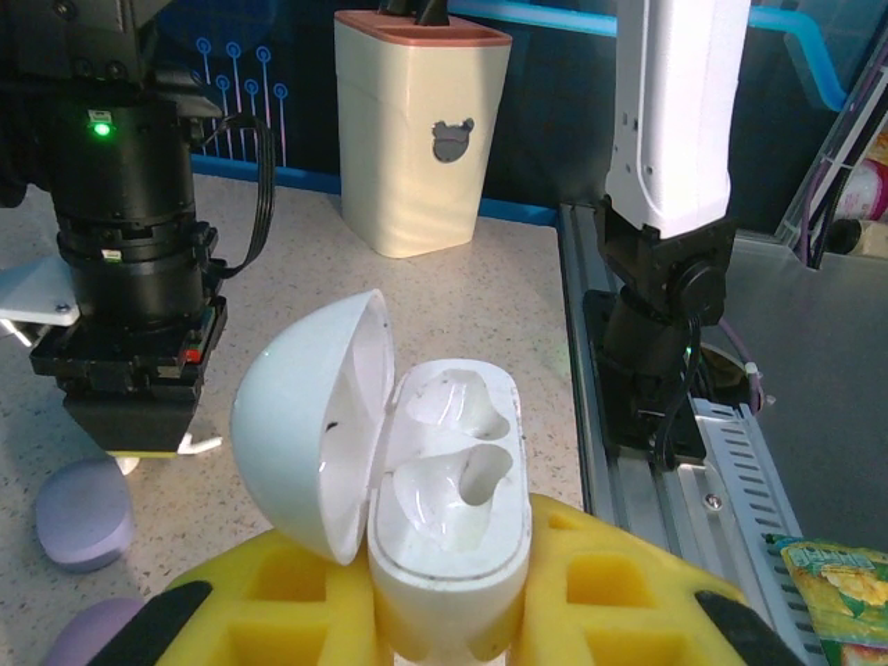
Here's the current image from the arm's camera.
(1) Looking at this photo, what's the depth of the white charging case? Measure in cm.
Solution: 6.9 centimeters
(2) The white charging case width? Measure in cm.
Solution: 4.0 centimeters
